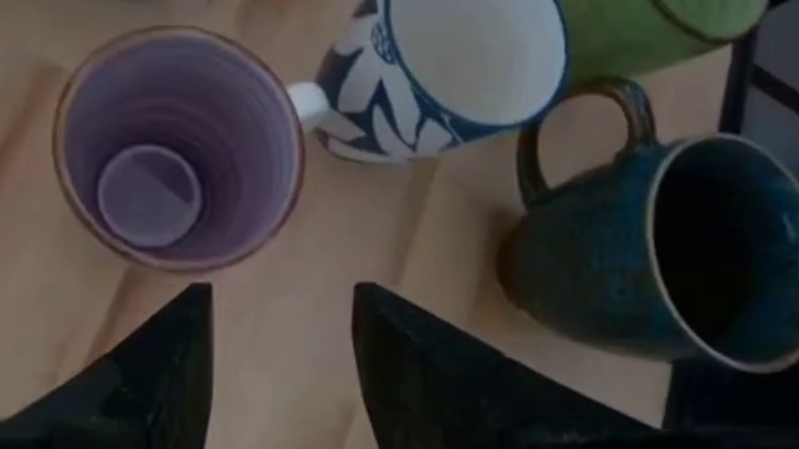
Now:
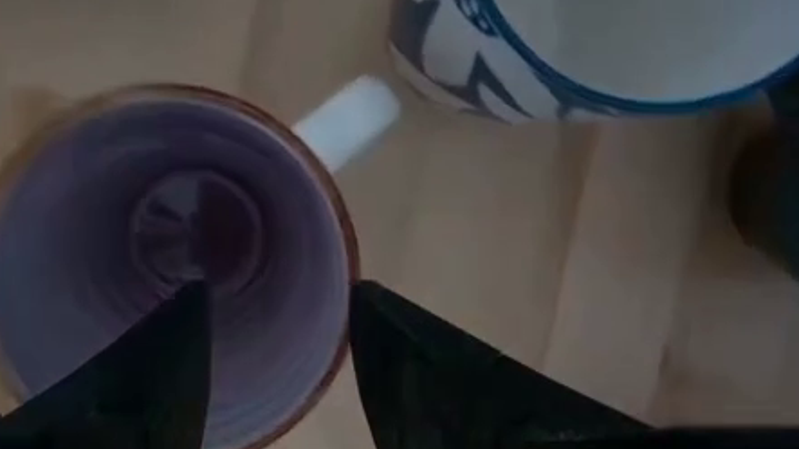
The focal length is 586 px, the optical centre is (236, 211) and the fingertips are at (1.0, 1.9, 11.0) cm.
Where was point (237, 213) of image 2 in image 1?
[184, 192]
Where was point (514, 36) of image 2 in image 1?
[404, 67]
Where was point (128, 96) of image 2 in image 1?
[166, 30]
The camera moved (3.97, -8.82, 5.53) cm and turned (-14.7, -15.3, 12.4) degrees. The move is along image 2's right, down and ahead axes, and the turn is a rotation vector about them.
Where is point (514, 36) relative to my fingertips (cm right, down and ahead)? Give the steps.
Same point in image 1: (404, 67)
Lens distortion: small
Without the rotation = (404, 67) rotated by (14.7, 15.3, -12.4) degrees = (561, -201)
Parallax in y = -201 - 36 = -237 px
Pixels from centre = -201 - 211 = -412 px
Depth = (focal length · move down - pixels from centre · move ahead) / parallax = (586 · (-8.82) - (-412) · 5.53) / (-237) = (-5168.52 - (-2278.36)) / (-237) = -2890.16 / (-237) = 12.2 cm
Right of the camera = (x - centre x) · depth / focal length = (514 - 236) · 12.2 / 586 = 5.8 cm
Down from the camera = (y - centre y) · depth / focal length = (36 - 211) · 12.2 / 586 = -3.6 cm
Offset = (right, down, depth) - fingertips = (5.8, -3.6, 12.2) - (1.0, 1.9, 11.0) = (4.8, -5.5, 1.2) cm
Between the fingers? no
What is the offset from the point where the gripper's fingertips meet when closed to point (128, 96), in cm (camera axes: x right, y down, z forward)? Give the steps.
Same point in image 1: (166, 30)
Lens distortion: small
Without the rotation = (166, 30) rotated by (14.7, 15.3, -12.4) degrees = (265, -146)
Parallax in y = -146 - 96 = -242 px
Pixels from centre = -146 - 211 = -357 px
Depth = (focal length · move down - pixels from centre · move ahead) / parallax = (586 · (-8.82) - (-357) · 5.53) / (-242) = (-5168.52 - (-1974.21)) / (-242) = -3194.31 / (-242) = 13.2 cm
Right of the camera = (x - centre x) · depth / focal length = (128 - 236) · 13.2 / 586 = -2.4 cm
Down from the camera = (y - centre y) · depth / focal length = (96 - 211) · 13.2 / 586 = -2.6 cm
Offset = (right, down, depth) - fingertips = (-2.4, -2.6, 13.2) - (1.0, 1.9, 11.0) = (-3.4, -4.5, 2.2) cm
Between the fingers? no
